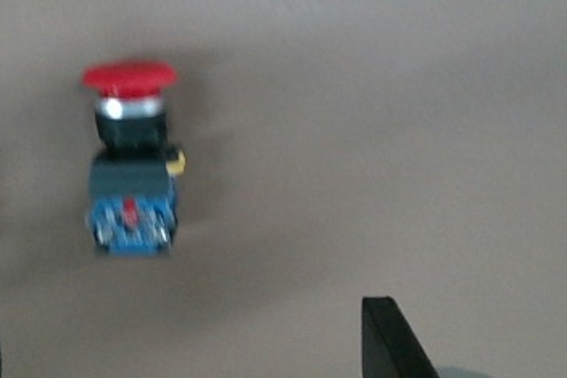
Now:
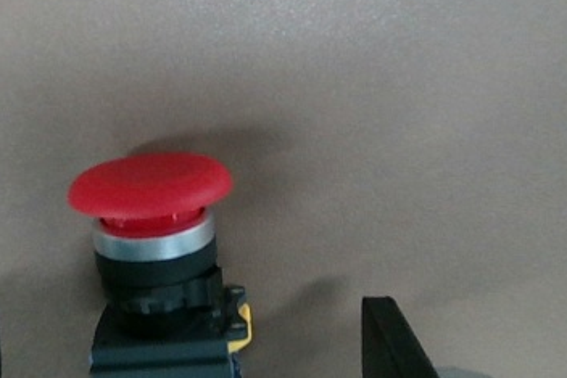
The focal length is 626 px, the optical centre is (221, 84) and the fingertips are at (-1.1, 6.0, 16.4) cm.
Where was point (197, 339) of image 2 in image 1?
[150, 162]
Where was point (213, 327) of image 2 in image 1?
[159, 156]
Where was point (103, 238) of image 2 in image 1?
[100, 104]
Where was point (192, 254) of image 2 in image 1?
[151, 117]
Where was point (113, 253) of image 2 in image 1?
[105, 112]
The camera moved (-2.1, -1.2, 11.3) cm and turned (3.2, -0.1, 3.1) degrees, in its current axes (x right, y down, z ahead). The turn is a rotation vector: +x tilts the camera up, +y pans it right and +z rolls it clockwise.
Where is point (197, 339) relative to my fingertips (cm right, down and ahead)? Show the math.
In image 1: (150, 162)
Lens distortion: small
Without the rotation = (150, 162) rotated by (-3.2, 0.1, -3.1) degrees = (156, 202)
Disparity in y = 202 - 339 = -137 px
Pixels from centre = 202 - 84 = 118 px
Depth = (focal length * move down - pixels from centre * move ahead) / disparity = (626 * (-1.2) - 118 * 11.3) / (-137) = (-751.2 - 1333.4) / (-137) = -2084.6 / (-137) = 15.2 cm
Right of the camera = (x - centre x) * depth / focal length = (197 - 221) * 15.2 / 626 = -0.6 cm
Down from the camera = (y - centre y) * depth / focal length = (339 - 84) * 15.2 / 626 = 6.2 cm
From the fingertips = (right, down, depth) - fingertips = (-0.6, 6.2, 15.2) - (-1.1, 6.0, 16.4) = (0.5, 0.2, -1.2) cm
Between the fingers? yes
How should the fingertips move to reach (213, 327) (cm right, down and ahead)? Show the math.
In image 1: (159, 156)
Lens distortion: small
Without the rotation = (159, 156) rotated by (-3.2, 0.1, -3.1) degrees = (165, 195)
Disparity in y = 195 - 327 = -132 px
Pixels from centre = 195 - 84 = 111 px
Depth = (focal length * move down - pixels from centre * move ahead) / disparity = (626 * (-1.2) - 111 * 11.3) / (-132) = (-751.2 - 1254.3) / (-132) = -2005.5 / (-132) = 15.2 cm
Right of the camera = (x - centre x) * depth / focal length = (213 - 221) * 15.2 / 626 = -0.2 cm
Down from the camera = (y - centre y) * depth / focal length = (327 - 84) * 15.2 / 626 = 5.9 cm
From the fingertips = (right, down, depth) - fingertips = (-0.2, 5.9, 15.2) - (-1.1, 6.0, 16.4) = (0.9, -0.1, -1.2) cm
Between the fingers? yes
